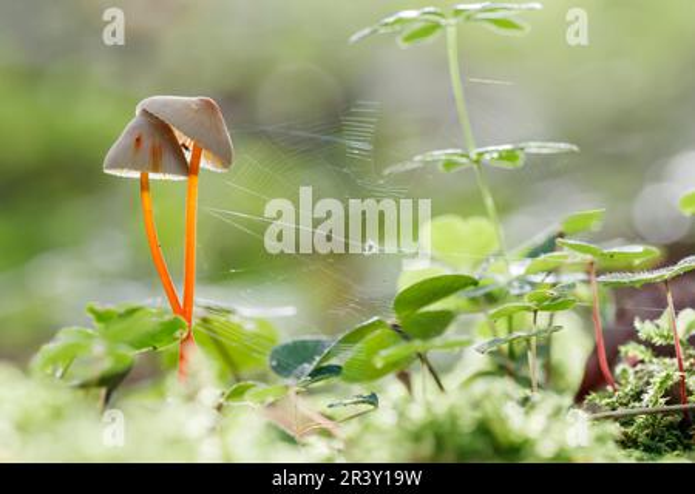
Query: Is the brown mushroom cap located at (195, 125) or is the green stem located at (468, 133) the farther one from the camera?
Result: The green stem
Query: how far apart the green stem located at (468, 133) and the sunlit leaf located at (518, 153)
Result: 13 mm
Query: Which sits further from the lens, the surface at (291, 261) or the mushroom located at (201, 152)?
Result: The surface at (291, 261)
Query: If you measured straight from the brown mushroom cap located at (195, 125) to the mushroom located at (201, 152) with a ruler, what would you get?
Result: 10 mm
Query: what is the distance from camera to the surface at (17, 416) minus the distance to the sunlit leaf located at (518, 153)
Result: -66 mm
